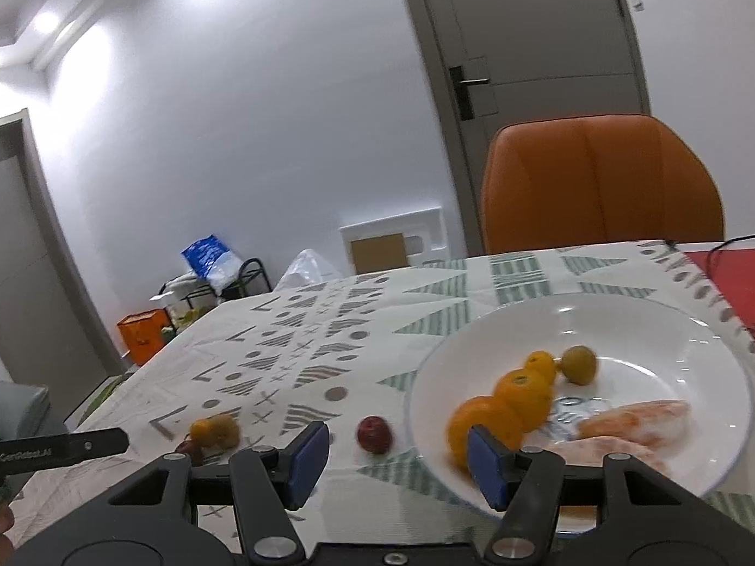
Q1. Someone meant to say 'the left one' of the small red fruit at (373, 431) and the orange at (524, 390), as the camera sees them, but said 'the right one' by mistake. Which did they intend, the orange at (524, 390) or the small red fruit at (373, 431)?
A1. the small red fruit

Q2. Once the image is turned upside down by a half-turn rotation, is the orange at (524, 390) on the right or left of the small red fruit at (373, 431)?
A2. left

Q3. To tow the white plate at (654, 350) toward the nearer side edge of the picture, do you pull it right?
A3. yes

